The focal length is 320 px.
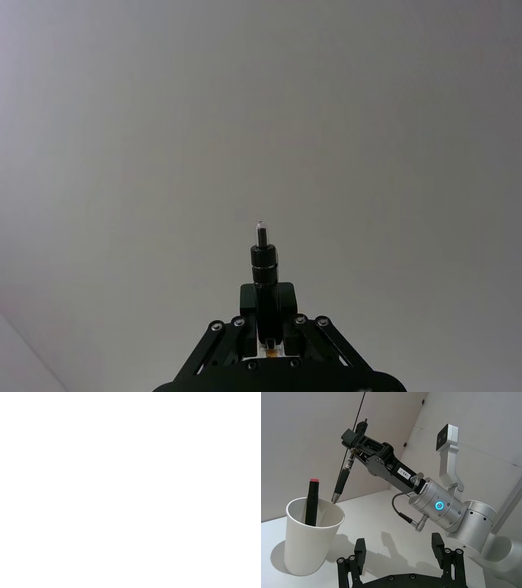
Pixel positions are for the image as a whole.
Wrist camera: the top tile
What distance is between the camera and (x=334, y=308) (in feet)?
1.029

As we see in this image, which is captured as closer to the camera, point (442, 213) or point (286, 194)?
point (442, 213)

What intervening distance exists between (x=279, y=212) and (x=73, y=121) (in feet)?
0.819

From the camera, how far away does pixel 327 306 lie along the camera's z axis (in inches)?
12.45

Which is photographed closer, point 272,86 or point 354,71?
point 354,71

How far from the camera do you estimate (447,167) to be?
21.5 centimetres

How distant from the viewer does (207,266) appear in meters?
0.362

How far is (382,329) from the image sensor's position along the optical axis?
0.300 metres

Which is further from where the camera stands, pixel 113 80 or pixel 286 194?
pixel 113 80

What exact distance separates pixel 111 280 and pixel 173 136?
271 millimetres

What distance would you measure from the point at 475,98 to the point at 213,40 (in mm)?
183

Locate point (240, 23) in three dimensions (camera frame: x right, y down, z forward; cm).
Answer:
(-1.3, -12.4, 22.9)

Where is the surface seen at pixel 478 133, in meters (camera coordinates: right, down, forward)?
(0.137, -0.040, 0.199)

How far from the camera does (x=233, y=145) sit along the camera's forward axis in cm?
27.7

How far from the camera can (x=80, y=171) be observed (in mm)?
380

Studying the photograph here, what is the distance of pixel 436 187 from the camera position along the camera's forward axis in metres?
0.224

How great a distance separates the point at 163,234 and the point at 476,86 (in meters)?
0.317
